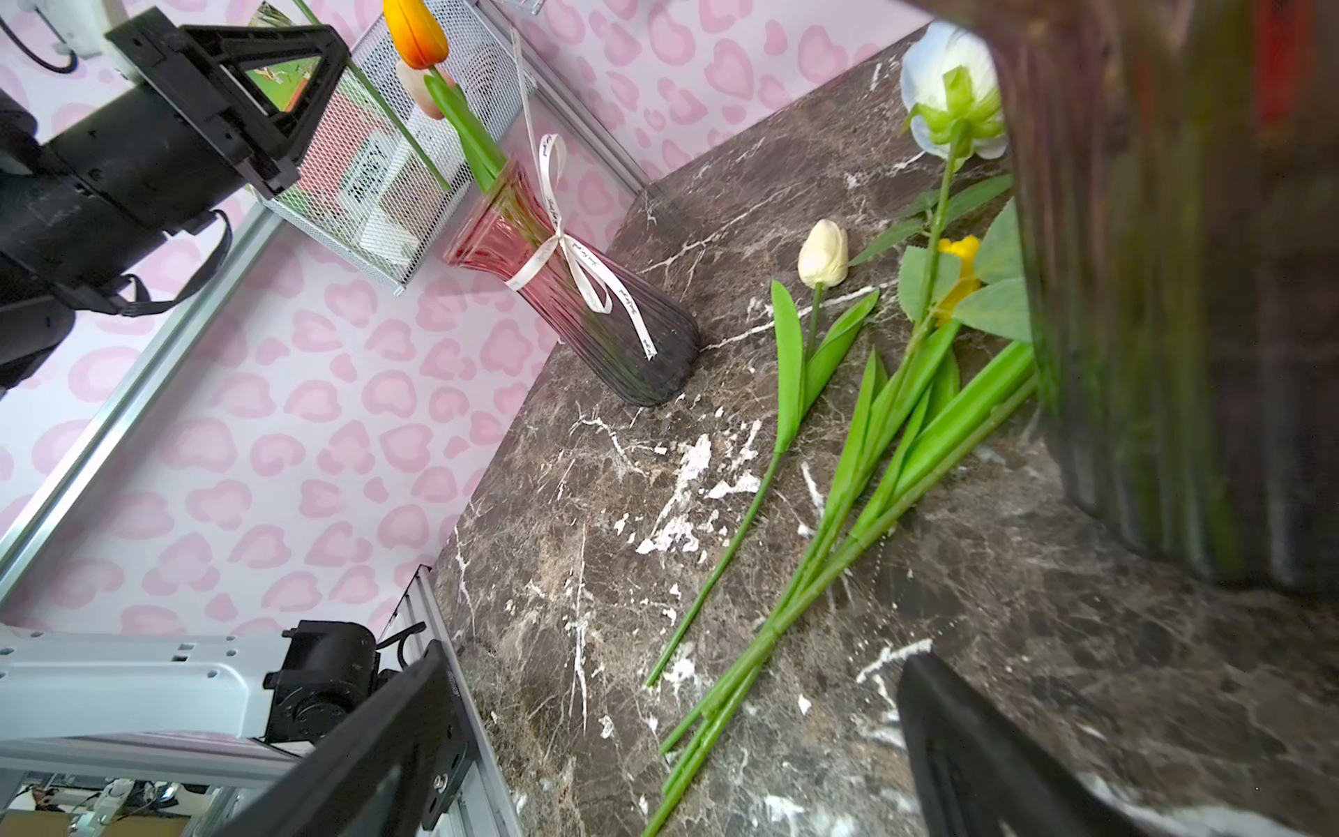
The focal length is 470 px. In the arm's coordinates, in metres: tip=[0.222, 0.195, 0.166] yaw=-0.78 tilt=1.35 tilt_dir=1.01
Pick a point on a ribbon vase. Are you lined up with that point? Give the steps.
Ribbon vase: at (583, 283)
Spot straight below the gripper: (959, 802)
Error right in the image ≈ -0.108 m
Error up in the image ≈ 0.301 m
Image right, in the arm's axes = (cos(yaw), sin(yaw)) = (cos(-0.78), sin(-0.78)) = (0.711, -0.703)
Image up, in the arm's axes = (-sin(yaw), cos(yaw)) = (0.703, 0.711)
Move = error right × image right + error up × image up = -0.108 × (0.711, -0.703) + 0.301 × (0.703, 0.711) = (0.135, 0.290) m
Goal = tip + move = (0.222, 0.195) + (0.135, 0.290) = (0.357, 0.485) m
Length of the move = √(0.135² + 0.290²) = 0.320 m
Lined up (within 0.02 m)? 0.320 ≥ 0.02, so no
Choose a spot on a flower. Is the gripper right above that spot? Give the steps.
Flower: at (820, 266)
Spot straight below the gripper: (959, 802)
Error right in the image ≈ 0.037 m, after correcting for the viewing angle (in raw pixels, the point is left of the landing spot)
Error up in the image ≈ 0.284 m
Image right, in the arm's axes = (cos(yaw), sin(yaw)) = (cos(-0.78), sin(-0.78)) = (0.711, -0.703)
Image up, in the arm's axes = (-sin(yaw), cos(yaw)) = (0.703, 0.711)
Move = error right × image right + error up × image up = 0.037 × (0.711, -0.703) + 0.284 × (0.703, 0.711) = (0.226, 0.176) m
Goal = tip + move = (0.222, 0.195) + (0.226, 0.176) = (0.448, 0.371) m
Length of the move = √(0.226² + 0.176²) = 0.286 m
Lined up (within 0.02 m)? 0.286 ≥ 0.02, so no
